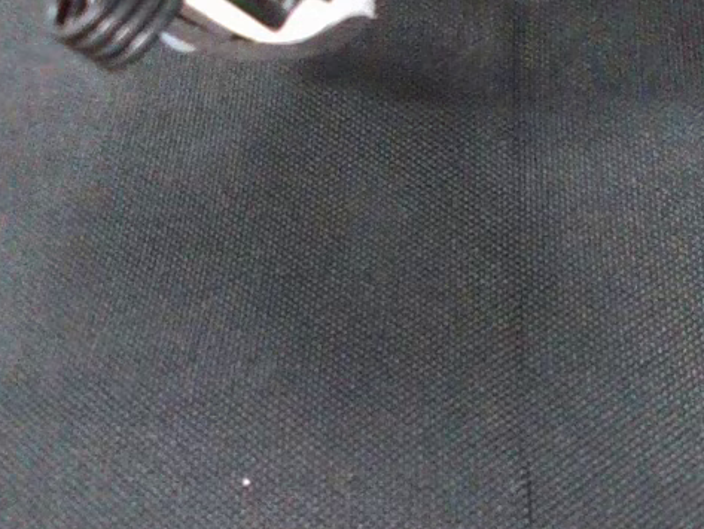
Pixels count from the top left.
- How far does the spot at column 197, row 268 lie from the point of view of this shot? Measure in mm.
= 120
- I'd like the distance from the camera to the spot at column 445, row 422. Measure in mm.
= 107
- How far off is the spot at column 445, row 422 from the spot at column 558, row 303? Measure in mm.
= 21
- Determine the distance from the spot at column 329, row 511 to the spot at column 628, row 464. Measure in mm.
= 34
